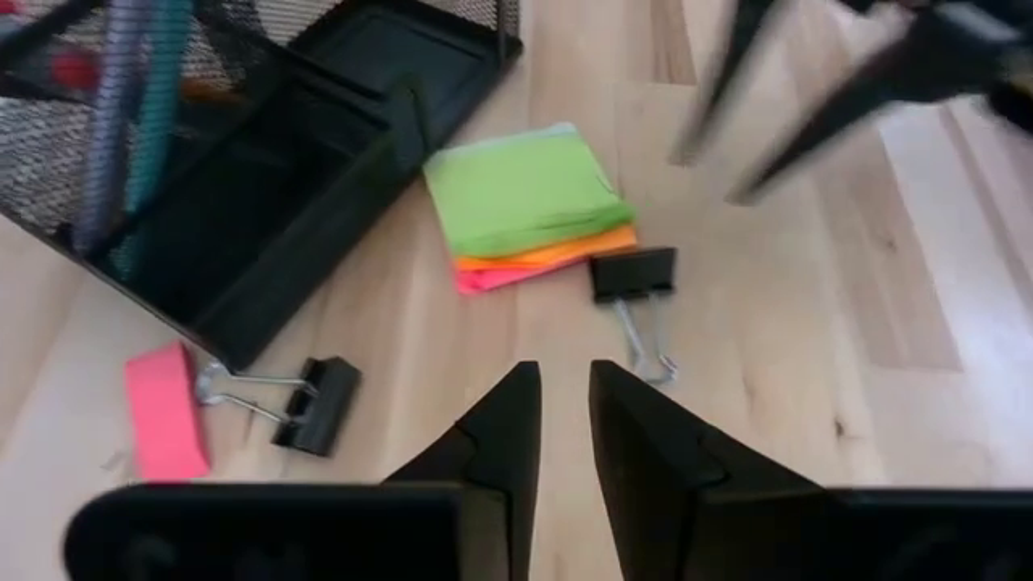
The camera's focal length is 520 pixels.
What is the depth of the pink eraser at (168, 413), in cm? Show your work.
Actual span ≈ 2.3 cm
Edge pixels: (131, 420), (197, 408)
Span in the image = √((197 − 131)² + (420 − 408)²) = 67 px
Distance = focal length × actual span / span in the image = 520 × 2.3 / 67 = 17.9 cm
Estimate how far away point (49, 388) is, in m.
0.189
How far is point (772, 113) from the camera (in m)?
0.269
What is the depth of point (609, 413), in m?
0.086
